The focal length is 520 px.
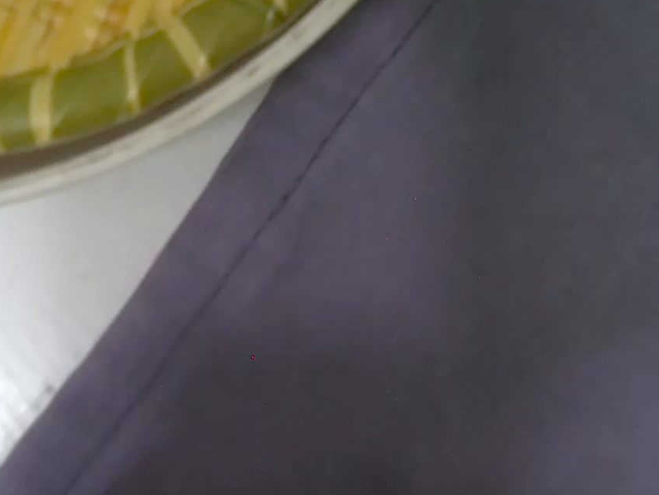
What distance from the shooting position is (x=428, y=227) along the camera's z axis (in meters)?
0.104

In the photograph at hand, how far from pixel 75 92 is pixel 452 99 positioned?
0.068 metres

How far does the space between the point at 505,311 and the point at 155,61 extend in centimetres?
7.8

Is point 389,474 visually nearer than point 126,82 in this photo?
No

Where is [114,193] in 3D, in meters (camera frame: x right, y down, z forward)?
(-0.041, -0.010, 0.092)

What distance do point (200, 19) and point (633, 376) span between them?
103 mm

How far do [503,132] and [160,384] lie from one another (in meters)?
0.079

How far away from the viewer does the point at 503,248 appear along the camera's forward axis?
0.107 meters

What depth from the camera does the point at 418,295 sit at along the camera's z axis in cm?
10.4

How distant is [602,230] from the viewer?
11.0 cm

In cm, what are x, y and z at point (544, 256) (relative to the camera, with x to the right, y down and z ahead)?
(4.1, 0.1, 10.8)

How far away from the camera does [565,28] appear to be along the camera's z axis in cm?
10.6

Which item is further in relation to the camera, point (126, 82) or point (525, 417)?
point (525, 417)

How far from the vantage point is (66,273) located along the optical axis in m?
0.092

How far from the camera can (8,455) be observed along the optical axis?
92 millimetres

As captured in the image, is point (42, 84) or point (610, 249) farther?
point (610, 249)

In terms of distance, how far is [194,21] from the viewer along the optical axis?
2.75 inches

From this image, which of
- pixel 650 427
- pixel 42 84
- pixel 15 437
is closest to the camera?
pixel 42 84

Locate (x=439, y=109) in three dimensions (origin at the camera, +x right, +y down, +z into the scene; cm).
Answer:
(2.0, -2.5, 10.3)

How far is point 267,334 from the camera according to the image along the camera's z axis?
0.321ft

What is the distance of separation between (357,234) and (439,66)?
0.034m

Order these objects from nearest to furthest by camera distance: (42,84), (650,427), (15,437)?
(42,84), (15,437), (650,427)

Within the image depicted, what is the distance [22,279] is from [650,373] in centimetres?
12.4
